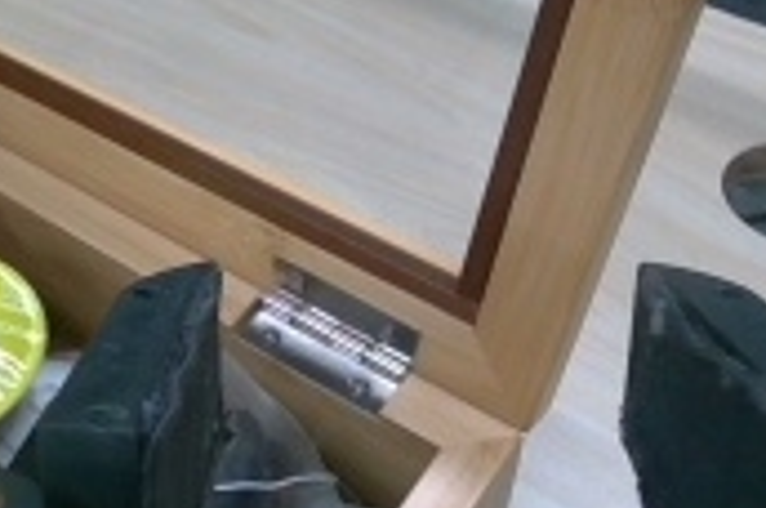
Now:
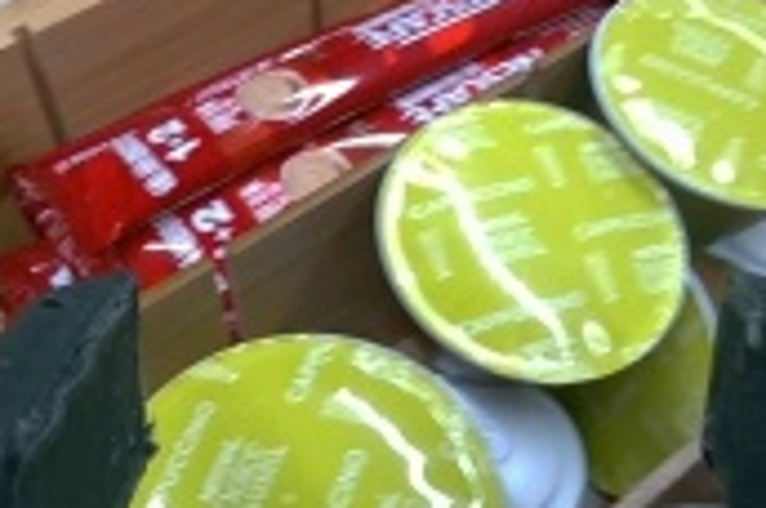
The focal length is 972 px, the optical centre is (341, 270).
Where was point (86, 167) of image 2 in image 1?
out of view
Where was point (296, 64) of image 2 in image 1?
out of view
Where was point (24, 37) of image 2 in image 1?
out of view
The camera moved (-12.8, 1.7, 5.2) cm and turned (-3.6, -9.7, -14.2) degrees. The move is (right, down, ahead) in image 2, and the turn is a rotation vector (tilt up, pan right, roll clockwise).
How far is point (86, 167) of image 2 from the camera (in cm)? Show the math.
Same point in image 1: out of view, so can't triangulate
Depth ≈ 19.6 cm
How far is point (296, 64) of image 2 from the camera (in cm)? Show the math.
Same point in image 1: out of view, so can't triangulate
Depth ≈ 20.4 cm
